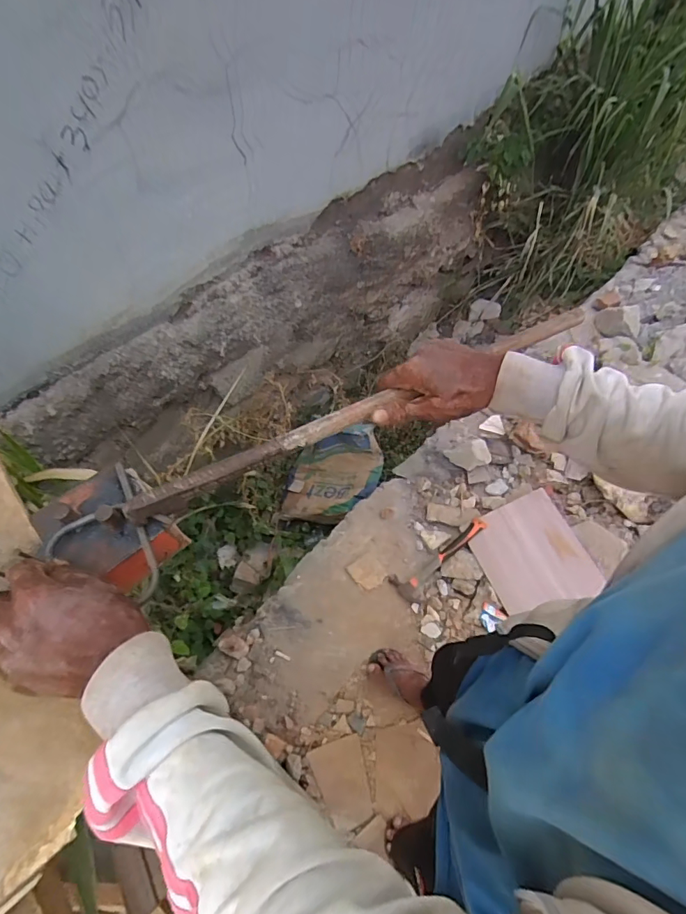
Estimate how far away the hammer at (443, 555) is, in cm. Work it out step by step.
Edges: (396, 588), (485, 525)
Physical size across the line of sight ≈ 33.6 cm
Apparent size = √((485 − 396)² + (588 − 525)²) = 109 px
Focal length ≈ 460 px
Depth = focal length × physical size / apparent size = 460 × 33.6 / 109 = 141.8 cm
